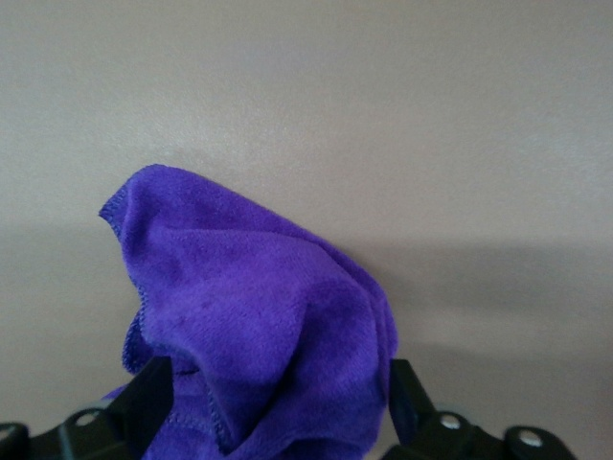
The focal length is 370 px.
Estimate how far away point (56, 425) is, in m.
0.203
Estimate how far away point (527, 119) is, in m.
0.166
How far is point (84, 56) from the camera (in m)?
0.185
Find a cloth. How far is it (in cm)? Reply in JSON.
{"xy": [275, 330], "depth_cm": 13.9}
